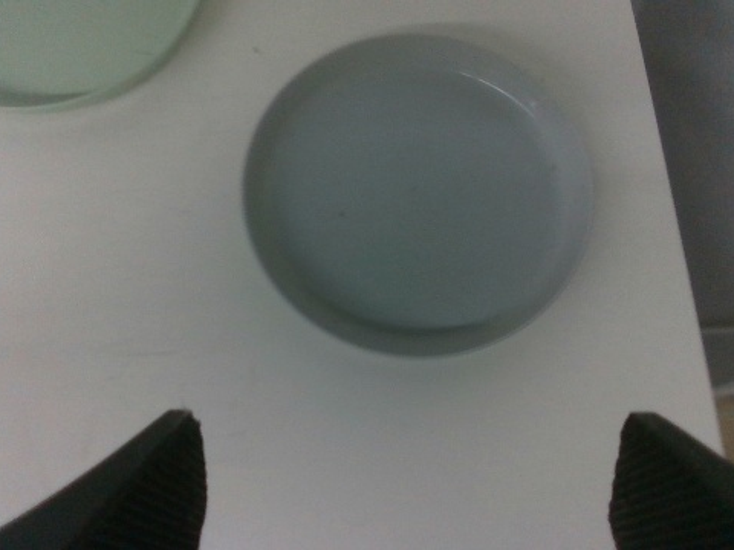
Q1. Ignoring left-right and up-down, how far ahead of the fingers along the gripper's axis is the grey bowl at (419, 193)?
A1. Roughly 28.3 centimetres ahead of the tips.

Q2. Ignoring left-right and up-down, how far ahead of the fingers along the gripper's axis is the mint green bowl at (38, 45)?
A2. Roughly 33.2 centimetres ahead of the tips.

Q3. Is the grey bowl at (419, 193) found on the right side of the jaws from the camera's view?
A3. yep

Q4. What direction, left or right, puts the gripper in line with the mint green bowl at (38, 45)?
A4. Left!

